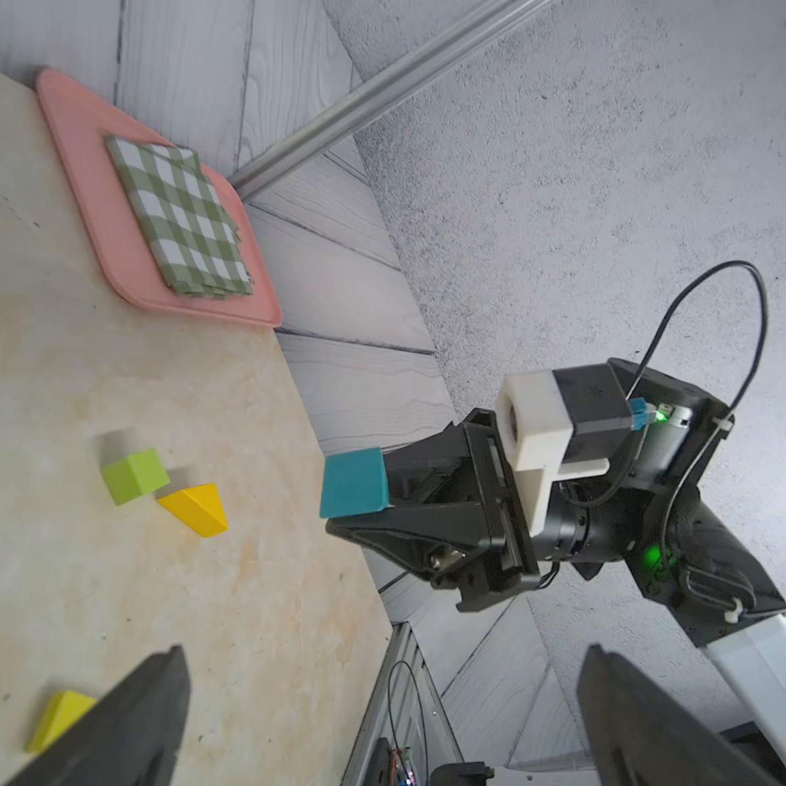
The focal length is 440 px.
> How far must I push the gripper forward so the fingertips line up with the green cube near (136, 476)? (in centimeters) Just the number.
21.2
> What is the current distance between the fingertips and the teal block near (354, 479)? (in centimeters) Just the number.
11.6
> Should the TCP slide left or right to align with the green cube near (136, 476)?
left
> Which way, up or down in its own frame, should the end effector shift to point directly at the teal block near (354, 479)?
down
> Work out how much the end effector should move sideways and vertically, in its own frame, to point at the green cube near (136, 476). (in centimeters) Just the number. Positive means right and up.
-17.6, -9.8
